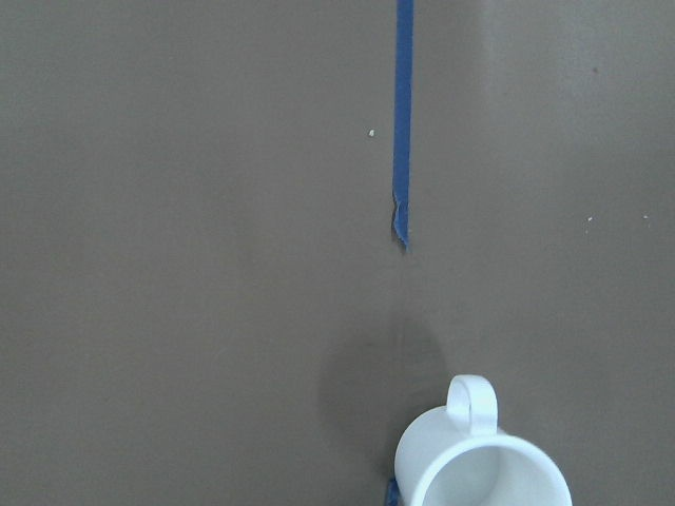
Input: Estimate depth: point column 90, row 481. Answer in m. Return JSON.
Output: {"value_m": 0.245}
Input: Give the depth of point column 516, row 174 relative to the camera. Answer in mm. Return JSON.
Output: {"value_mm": 269}
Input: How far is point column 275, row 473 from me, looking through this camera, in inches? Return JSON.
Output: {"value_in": 9.9}
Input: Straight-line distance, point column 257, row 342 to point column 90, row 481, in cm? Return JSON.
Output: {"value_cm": 10.8}
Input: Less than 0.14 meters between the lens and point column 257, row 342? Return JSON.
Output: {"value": false}
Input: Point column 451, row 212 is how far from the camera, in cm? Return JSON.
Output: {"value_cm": 26.4}
